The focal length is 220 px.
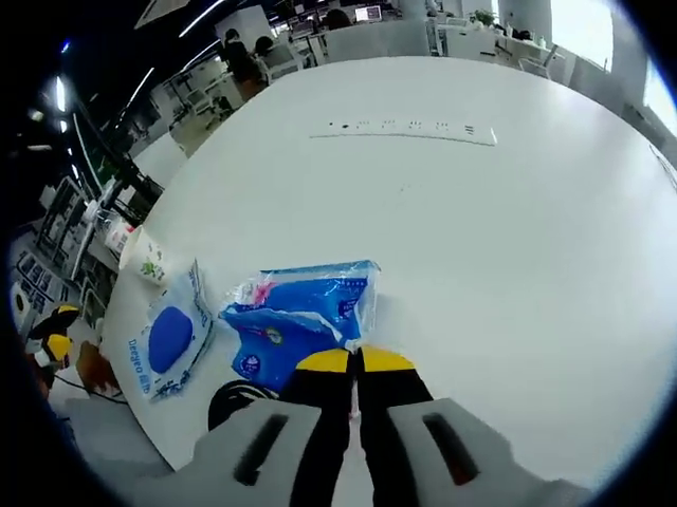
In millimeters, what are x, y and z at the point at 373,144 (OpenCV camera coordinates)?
(35, -145, 287)

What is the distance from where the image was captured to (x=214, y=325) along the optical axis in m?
0.20

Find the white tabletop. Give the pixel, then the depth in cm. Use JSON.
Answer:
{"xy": [508, 264], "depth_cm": 16.0}

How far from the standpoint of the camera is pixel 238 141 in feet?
1.42

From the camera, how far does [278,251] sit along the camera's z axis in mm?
226

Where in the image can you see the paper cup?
[145, 257]

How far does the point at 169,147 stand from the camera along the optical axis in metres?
1.30

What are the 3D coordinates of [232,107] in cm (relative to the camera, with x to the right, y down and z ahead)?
(-220.8, -265.9, 317.2)

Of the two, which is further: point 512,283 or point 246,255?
point 246,255

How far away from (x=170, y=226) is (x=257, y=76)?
3.52 metres

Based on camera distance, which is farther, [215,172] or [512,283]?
[215,172]

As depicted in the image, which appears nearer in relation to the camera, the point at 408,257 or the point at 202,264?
the point at 408,257

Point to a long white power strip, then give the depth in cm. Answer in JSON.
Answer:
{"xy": [407, 130], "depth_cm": 28.8}

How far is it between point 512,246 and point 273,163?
1.121ft

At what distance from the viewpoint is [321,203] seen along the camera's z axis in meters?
0.25

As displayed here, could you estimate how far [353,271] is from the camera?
5.65 inches

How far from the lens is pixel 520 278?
0.15 meters

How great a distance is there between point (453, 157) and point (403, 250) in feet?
0.49

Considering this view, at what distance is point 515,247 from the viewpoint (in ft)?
0.54

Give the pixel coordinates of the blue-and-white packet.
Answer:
(167,342)

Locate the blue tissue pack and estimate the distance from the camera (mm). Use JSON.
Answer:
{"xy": [302, 320], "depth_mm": 125}

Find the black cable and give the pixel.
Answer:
[234,397]

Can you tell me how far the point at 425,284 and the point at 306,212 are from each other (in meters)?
0.15
